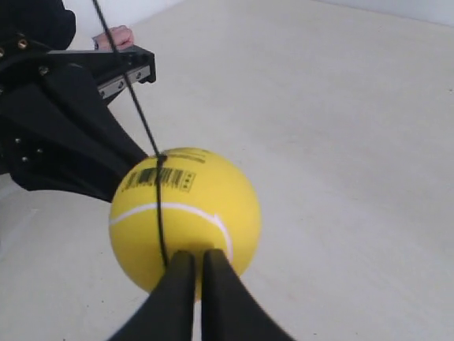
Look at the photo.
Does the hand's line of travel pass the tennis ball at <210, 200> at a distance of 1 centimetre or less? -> no
